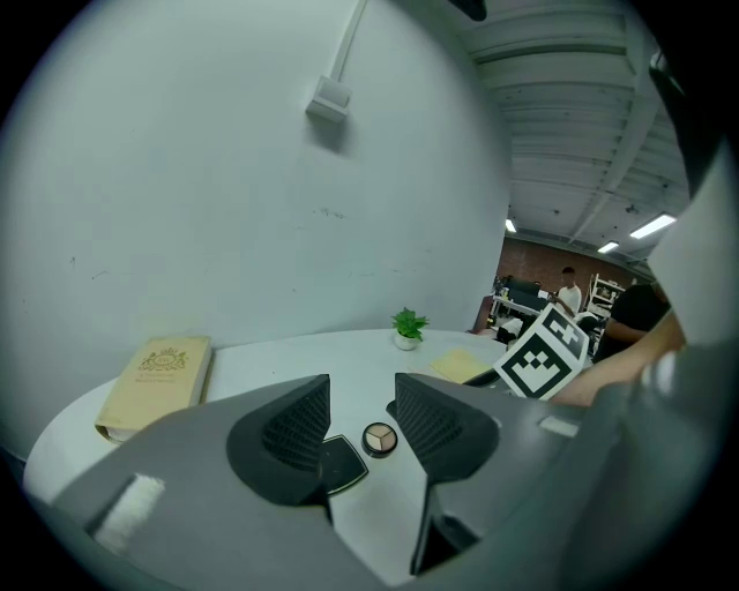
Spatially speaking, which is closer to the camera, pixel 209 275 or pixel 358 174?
pixel 209 275

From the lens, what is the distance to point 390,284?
600mm

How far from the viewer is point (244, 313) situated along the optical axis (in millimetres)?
339

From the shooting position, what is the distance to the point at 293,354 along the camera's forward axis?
36.6cm

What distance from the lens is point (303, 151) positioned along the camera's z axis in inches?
11.87

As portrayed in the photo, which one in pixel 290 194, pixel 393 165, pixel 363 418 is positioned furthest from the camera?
pixel 393 165

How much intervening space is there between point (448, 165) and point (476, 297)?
3.590 feet

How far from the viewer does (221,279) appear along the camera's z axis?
29.2 centimetres

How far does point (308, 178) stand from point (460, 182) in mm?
737

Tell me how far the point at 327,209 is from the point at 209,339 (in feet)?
1.27

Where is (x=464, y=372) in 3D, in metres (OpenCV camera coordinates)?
(0.247, 0.196, 0.376)

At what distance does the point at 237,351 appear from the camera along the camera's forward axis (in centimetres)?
32.8

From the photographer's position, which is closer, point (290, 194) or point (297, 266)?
point (290, 194)

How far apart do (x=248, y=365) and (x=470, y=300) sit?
1.42 meters

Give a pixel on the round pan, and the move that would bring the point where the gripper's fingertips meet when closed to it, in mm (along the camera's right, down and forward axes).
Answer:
(380, 436), offset (13, 149, 94)

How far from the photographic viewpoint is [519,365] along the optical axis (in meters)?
0.13

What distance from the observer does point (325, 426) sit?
8.9 cm

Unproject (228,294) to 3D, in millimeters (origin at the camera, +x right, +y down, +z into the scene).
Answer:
(-287, 2, 308)

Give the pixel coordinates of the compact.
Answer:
(338, 461)
